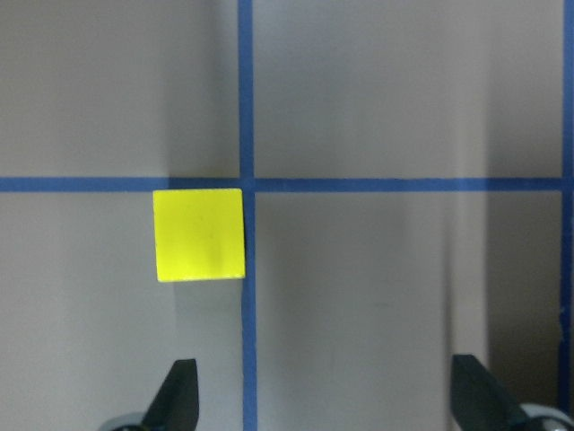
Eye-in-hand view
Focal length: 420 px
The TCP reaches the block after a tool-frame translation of 0.06 meters left, 0.04 meters up and 0.08 meters forward.
